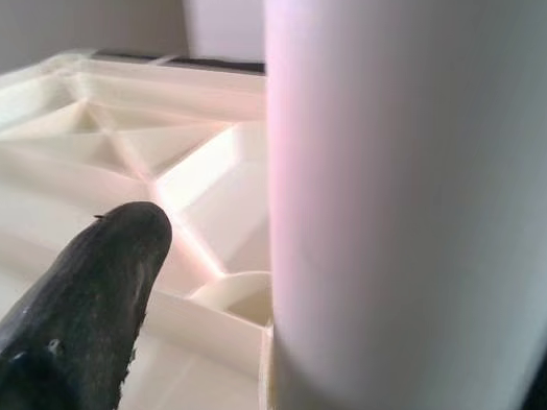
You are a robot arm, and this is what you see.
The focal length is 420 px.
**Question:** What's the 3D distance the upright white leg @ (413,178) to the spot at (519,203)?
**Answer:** 0.016 m.

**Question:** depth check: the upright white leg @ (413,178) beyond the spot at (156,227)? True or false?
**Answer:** False.

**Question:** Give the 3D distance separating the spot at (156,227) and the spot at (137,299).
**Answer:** 0.017 m.

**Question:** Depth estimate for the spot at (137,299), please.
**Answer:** 0.075 m.

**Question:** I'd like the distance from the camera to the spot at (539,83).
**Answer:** 0.046 m.

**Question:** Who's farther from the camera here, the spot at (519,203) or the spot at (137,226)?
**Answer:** The spot at (137,226).

